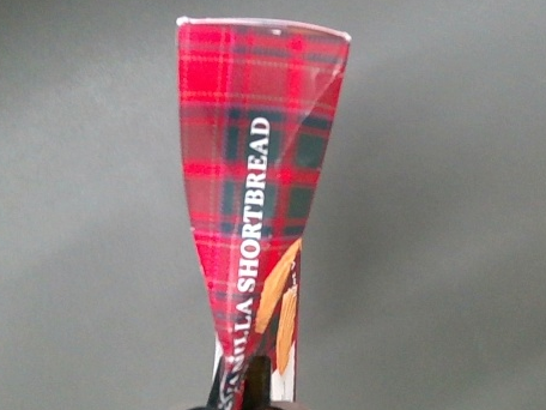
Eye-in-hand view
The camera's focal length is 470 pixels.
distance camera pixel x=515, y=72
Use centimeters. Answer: 43.2 cm.
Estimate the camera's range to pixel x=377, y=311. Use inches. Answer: 18.2 in.
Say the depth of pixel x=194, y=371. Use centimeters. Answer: 45.5 cm.
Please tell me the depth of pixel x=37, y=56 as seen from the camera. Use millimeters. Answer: 388 mm.
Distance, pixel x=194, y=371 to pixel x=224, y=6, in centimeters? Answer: 33.8 cm.
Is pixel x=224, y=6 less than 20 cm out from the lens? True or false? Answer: False.
